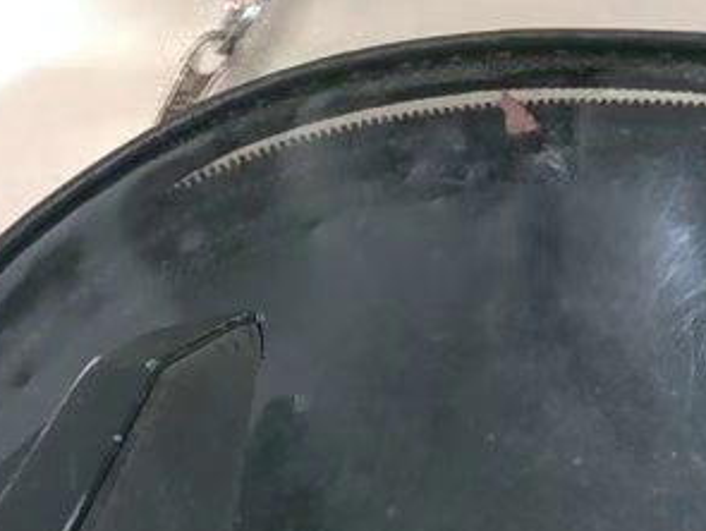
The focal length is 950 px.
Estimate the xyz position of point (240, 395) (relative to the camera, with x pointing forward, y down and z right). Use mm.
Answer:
(101, 14, -11)

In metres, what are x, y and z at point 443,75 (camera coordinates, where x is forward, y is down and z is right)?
(0.124, -0.025, 0.012)

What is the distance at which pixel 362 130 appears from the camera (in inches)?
4.97

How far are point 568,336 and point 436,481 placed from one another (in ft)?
0.072

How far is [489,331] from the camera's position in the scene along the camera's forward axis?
10.8 cm

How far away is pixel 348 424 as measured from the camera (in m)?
0.107

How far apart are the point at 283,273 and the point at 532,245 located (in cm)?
3.1

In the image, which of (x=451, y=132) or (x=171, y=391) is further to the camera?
(x=451, y=132)

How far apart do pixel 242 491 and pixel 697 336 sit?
0.053 metres

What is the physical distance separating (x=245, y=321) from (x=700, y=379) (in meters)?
0.050

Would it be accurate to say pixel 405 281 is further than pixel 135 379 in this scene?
Yes

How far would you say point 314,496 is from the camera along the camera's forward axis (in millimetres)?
103

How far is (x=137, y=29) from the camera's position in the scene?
0.179 metres

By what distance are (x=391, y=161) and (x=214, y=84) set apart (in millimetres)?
51

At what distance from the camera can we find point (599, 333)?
10.4 cm

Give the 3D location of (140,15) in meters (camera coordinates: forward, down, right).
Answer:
(0.181, -0.046, -0.039)

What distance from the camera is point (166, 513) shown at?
0.076m

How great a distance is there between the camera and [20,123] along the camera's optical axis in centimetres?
17.4

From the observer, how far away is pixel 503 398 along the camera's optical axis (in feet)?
0.339

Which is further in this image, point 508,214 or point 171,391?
point 508,214

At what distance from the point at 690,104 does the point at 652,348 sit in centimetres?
3.2
